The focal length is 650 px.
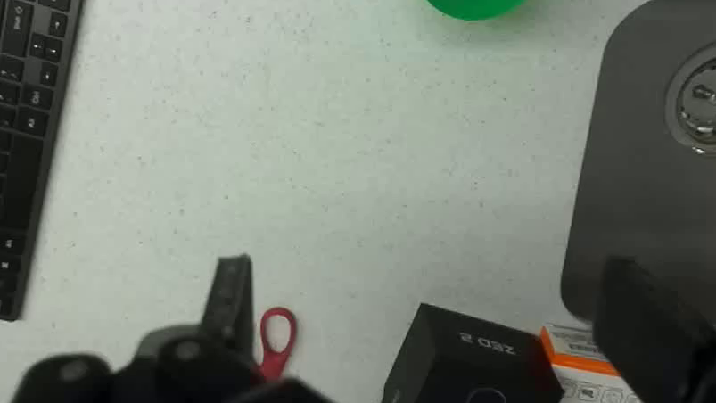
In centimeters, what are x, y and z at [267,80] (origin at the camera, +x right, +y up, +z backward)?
(-6.7, 8.9, -47.5)

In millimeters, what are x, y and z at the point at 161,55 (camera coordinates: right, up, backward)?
(-142, 106, -463)

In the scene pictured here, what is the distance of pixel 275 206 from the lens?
1.685 ft

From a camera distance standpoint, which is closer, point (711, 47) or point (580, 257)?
point (711, 47)

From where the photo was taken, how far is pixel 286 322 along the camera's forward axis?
552 mm

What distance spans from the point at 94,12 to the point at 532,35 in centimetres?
31.1

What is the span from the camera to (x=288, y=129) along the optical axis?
49.0 cm

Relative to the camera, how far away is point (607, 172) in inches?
20.44

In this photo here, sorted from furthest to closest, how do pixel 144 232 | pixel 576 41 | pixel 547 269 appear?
1. pixel 547 269
2. pixel 144 232
3. pixel 576 41

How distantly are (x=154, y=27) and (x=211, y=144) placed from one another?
95 millimetres

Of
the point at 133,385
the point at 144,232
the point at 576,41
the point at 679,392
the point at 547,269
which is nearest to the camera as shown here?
the point at 133,385

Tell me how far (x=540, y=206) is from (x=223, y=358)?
44.7 cm

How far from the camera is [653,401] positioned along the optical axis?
0.14 m

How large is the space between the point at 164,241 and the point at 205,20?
18.0 centimetres

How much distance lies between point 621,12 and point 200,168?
1.057ft

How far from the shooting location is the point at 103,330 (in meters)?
0.55

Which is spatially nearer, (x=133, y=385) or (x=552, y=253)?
(x=133, y=385)

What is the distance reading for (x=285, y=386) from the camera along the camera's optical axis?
0.10 m

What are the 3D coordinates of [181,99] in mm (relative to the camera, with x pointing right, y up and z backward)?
(-131, 76, -476)

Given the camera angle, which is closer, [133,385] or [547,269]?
[133,385]

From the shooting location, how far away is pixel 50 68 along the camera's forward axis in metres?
0.45

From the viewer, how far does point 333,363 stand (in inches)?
22.55
